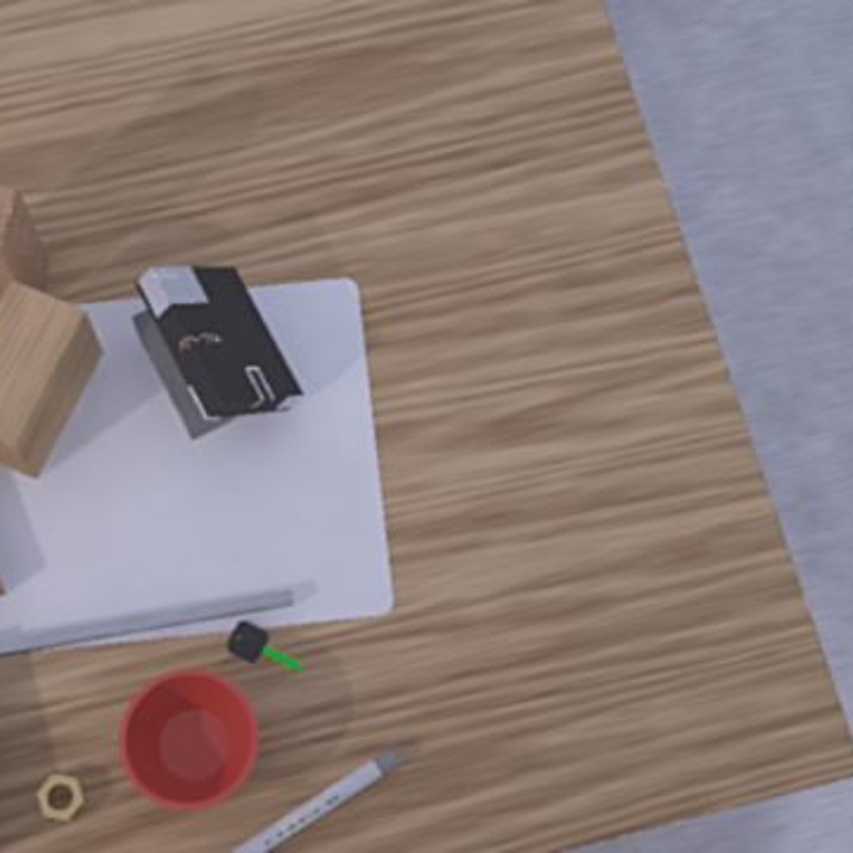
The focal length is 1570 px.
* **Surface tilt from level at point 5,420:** 0 deg
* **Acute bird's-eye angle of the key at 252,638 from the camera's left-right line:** 26 deg
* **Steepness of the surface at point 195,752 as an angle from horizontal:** 0 deg
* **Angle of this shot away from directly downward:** 18 deg
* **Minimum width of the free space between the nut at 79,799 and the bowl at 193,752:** 3.8cm
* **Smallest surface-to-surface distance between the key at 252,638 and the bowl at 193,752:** 3.1cm
